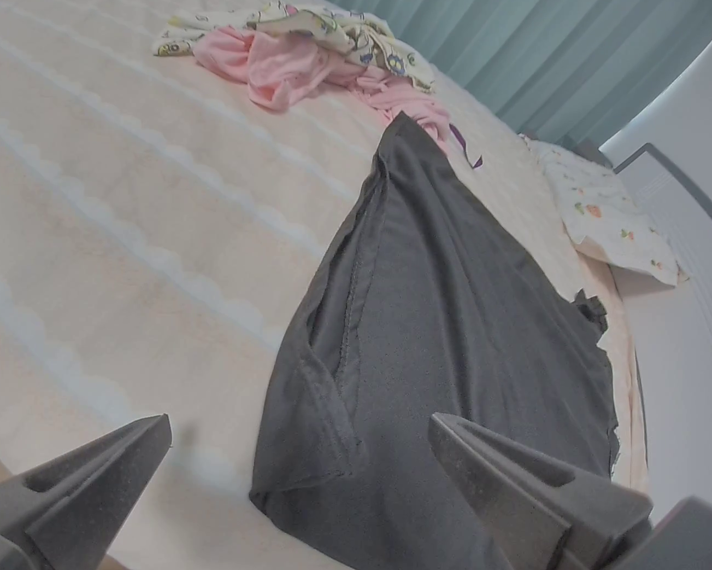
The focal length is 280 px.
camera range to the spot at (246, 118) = 9.0 inches
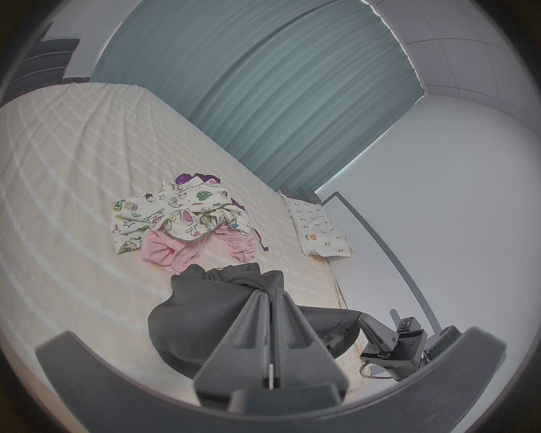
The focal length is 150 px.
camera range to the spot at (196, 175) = 19.6 inches
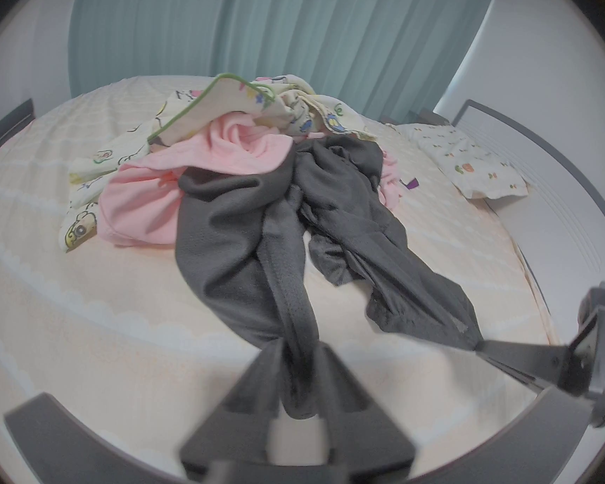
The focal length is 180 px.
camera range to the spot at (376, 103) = 44.4 inches
